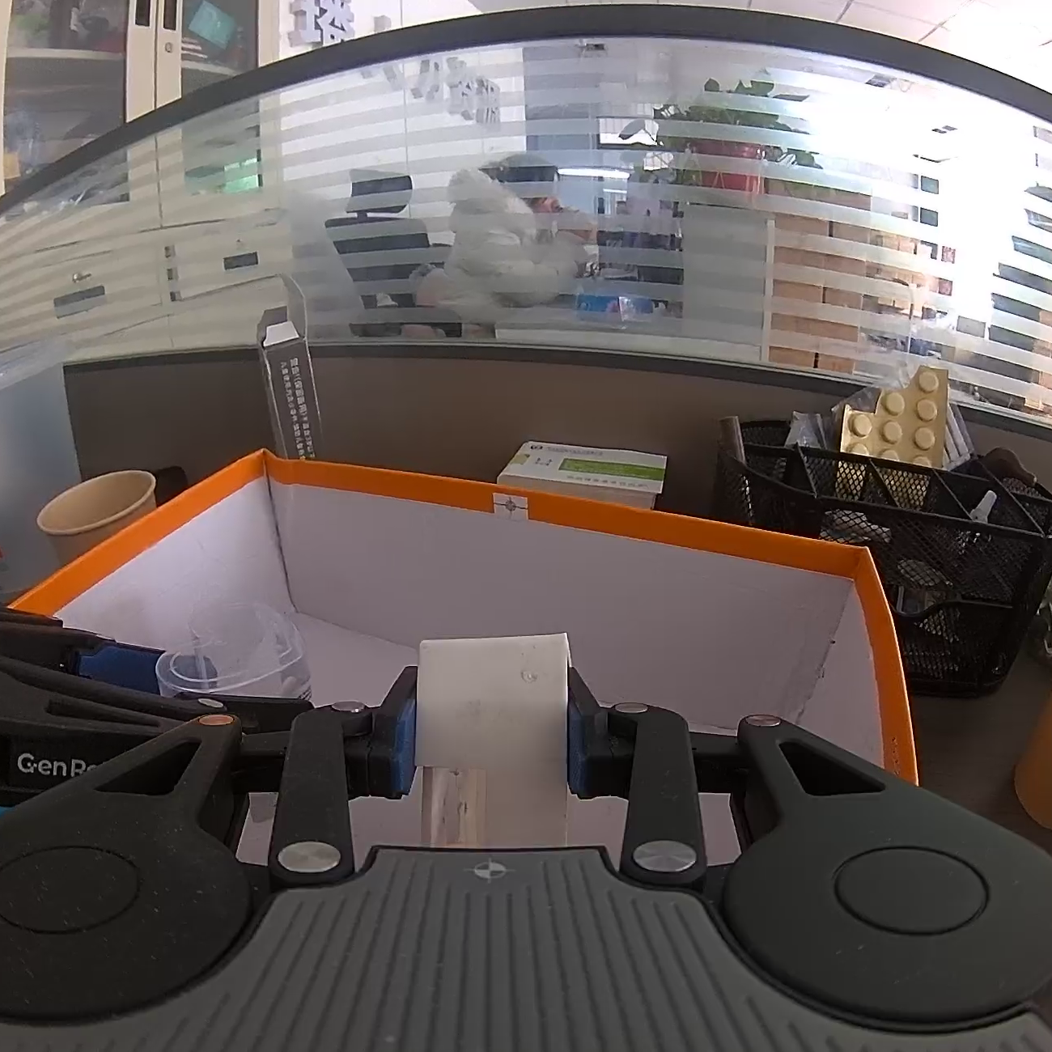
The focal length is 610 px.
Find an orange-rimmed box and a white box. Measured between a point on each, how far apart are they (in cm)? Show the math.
Orange-rimmed box: pixel (716, 622), depth ~ 22.3 cm
White box: pixel (621, 477), depth ~ 33.3 cm
Gap in the image plane ~ 6.9 cm
Depth gap = 33.3 - 22.3 = 11.0 cm
Total distance = sqrt(gap in the image plane**2 + depth gap**2) = sqrt(6.9**2 + 11.0**2) = 13.0 cm
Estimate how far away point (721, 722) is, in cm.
24.3
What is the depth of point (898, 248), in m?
0.253
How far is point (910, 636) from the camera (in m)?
0.254
